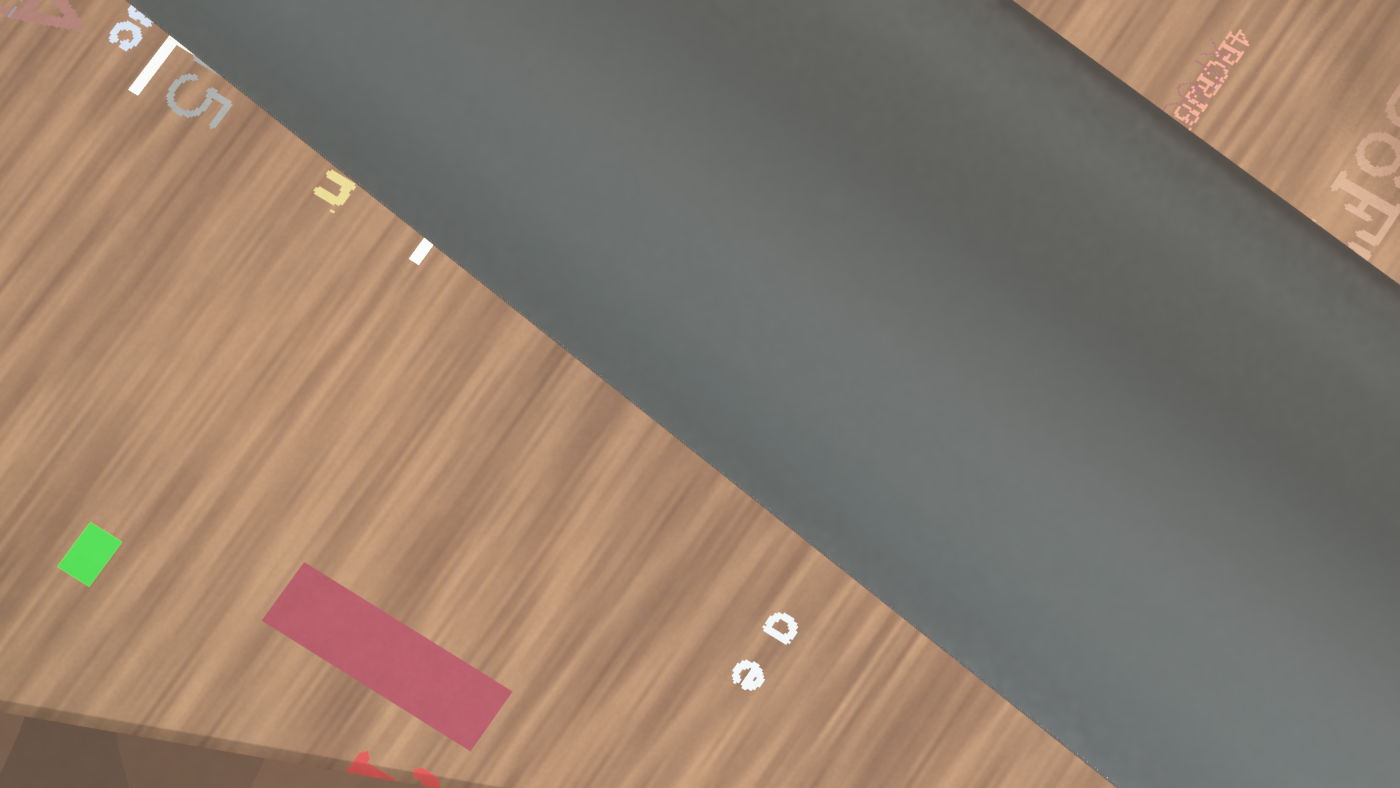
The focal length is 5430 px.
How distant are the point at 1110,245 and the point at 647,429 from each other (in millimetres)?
354

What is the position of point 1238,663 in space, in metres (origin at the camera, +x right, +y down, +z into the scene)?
(0.065, 0.032, 0.651)

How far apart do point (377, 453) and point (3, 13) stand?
119mm

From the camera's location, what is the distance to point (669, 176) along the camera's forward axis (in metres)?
0.684

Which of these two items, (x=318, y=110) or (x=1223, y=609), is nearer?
(x=1223, y=609)

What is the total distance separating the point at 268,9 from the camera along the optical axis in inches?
28.08

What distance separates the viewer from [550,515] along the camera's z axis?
1.010 m

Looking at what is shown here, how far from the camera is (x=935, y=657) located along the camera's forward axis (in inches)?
39.27

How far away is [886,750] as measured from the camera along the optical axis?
99.1cm

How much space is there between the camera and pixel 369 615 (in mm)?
1003

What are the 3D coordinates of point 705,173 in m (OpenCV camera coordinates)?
(0.001, -0.028, 0.682)

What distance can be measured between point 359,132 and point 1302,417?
5.36 inches

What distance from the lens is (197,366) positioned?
102.3 cm

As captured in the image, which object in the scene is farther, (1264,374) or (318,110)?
(318,110)

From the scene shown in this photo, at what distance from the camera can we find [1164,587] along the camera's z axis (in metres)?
0.655

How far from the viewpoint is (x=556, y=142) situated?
69.0cm

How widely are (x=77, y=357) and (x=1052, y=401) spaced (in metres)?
0.396

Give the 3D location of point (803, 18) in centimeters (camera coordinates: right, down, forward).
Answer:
(1.3, -4.7, 68.5)

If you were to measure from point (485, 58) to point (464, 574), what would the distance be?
0.321m

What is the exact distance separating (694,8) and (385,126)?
47mm
